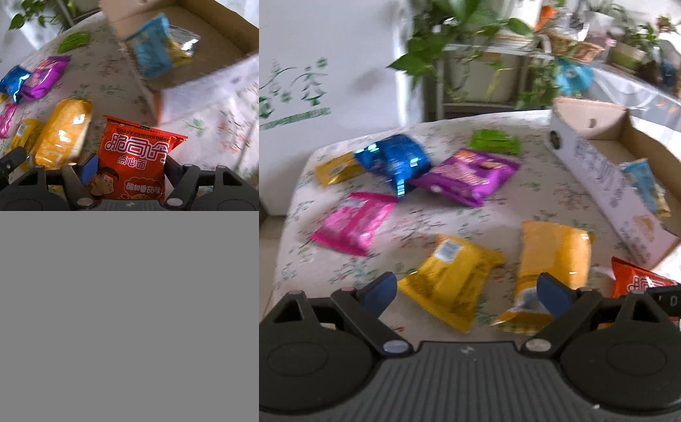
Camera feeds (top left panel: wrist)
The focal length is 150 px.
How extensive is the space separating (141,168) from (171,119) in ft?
0.25

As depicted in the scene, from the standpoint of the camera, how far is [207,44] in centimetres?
21.9

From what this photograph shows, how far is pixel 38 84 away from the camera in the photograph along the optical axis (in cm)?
22.6

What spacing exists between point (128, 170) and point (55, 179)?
0.191 feet

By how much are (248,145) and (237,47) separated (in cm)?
16.5

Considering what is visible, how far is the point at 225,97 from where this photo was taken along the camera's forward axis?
0.17 metres

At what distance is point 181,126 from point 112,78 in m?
0.12

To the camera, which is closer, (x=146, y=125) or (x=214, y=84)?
(x=214, y=84)

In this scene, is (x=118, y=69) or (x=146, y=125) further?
(x=118, y=69)

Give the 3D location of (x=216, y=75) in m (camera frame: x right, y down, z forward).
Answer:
(0.068, -0.025, 0.105)

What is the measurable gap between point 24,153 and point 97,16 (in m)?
0.43

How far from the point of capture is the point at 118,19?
307mm

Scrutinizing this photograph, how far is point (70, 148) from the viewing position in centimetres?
16.2

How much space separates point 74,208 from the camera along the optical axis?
49 millimetres

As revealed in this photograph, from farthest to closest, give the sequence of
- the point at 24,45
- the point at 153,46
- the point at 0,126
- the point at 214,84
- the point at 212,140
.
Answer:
1. the point at 24,45
2. the point at 0,126
3. the point at 153,46
4. the point at 212,140
5. the point at 214,84

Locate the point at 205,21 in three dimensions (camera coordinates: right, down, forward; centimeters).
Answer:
(15.5, -17.7, 25.1)

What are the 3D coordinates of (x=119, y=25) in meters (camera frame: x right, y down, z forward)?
(-0.021, -0.173, 0.297)

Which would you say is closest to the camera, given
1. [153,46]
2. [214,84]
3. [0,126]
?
[214,84]

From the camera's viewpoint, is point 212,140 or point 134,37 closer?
point 212,140

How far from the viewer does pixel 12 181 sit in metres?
0.18

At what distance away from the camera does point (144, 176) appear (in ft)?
0.36

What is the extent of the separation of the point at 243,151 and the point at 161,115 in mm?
112

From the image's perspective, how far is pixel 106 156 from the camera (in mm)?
122
